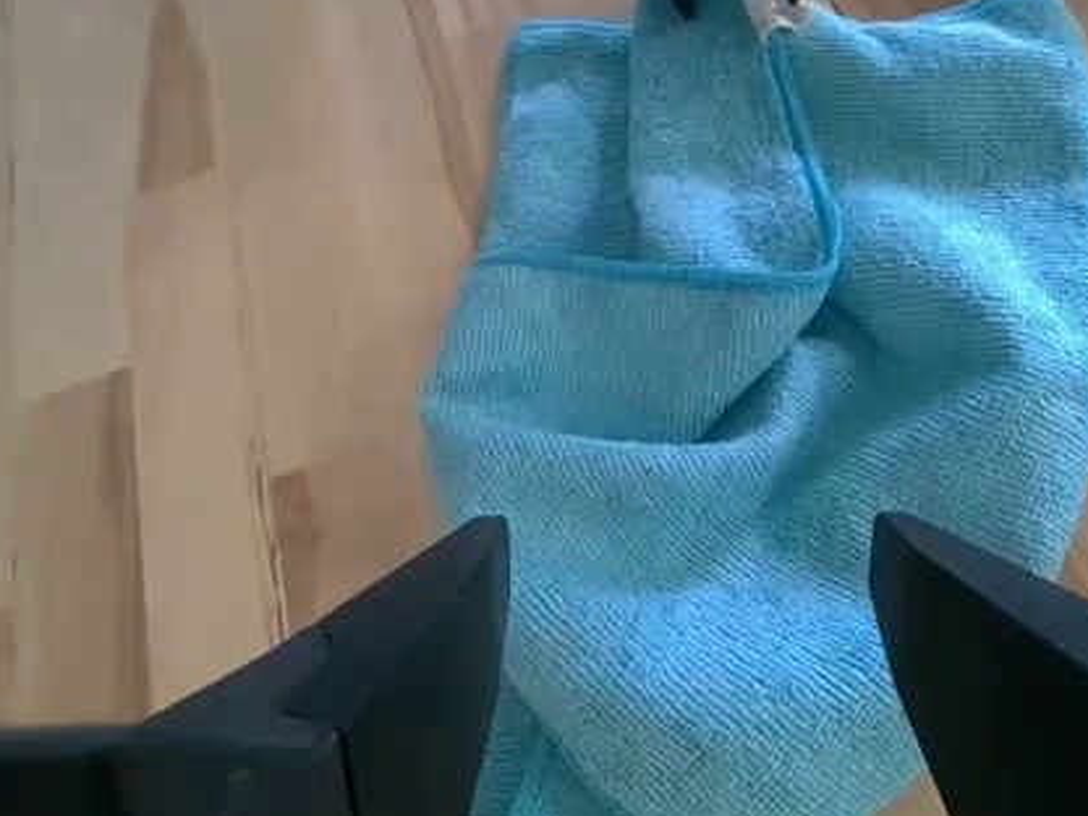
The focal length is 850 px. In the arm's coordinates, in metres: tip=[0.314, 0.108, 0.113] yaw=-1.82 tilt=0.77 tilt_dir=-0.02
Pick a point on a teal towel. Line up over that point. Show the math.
Teal towel: at (780, 333)
Where the gripper would land: (748, 638)
Offset right in the picture ≈ 0.012 m
Offset up in the picture ≈ 0.079 m
Picture right, in the arm's axes = (cos(yaw), sin(yaw)) = (cos(-1.82), sin(-1.82)) = (-0.247, -0.969)
Picture up, in the arm's axes = (-sin(yaw), cos(yaw)) = (0.969, -0.247)
Move = offset right × picture right + offset up × picture up = 0.012 × (-0.247, -0.969) + 0.079 × (0.969, -0.247) = (0.074, -0.031) m
New position = tip + move = (0.314, 0.108) + (0.074, -0.031) = (0.388, 0.077) m
Length of the move = √(0.074² + (-0.031)²) = 0.080 m
Lined up before moving (within 0.02 m)? 0.080 ≥ 0.02, so no
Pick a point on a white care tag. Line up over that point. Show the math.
White care tag: at (775, 14)
Where the gripper would land: (748, 638)
Offset right in the picture ≈ 0.018 m
Offset up in the picture ≈ 0.186 m
Picture right, in the arm's axes = (cos(yaw), sin(yaw)) = (cos(-1.82), sin(-1.82)) = (-0.247, -0.969)
Picture up, in the arm's axes = (-sin(yaw), cos(yaw)) = (0.969, -0.247)
Move = offset right × picture right + offset up × picture up = 0.018 × (-0.247, -0.969) + 0.186 × (0.969, -0.247) = (0.176, -0.063) m
New position = tip + move = (0.314, 0.108) + (0.176, -0.063) = (0.490, 0.045) m
Length of the move = √(0.176² + (-0.063)²) = 0.187 m
Lined up before moving (within 0.02 m)? 0.187 ≥ 0.02, so no
